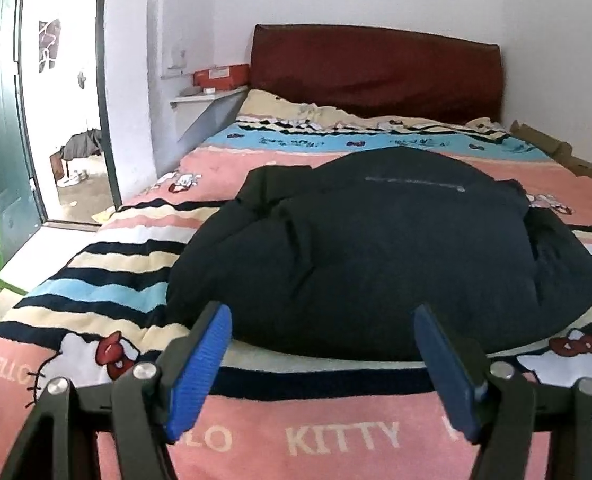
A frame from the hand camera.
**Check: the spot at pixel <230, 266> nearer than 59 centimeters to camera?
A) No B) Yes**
B) Yes

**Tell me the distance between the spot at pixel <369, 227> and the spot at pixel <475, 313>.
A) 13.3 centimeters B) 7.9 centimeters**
A) 13.3 centimeters

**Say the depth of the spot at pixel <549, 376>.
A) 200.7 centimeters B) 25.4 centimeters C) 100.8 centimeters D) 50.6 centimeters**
B) 25.4 centimeters

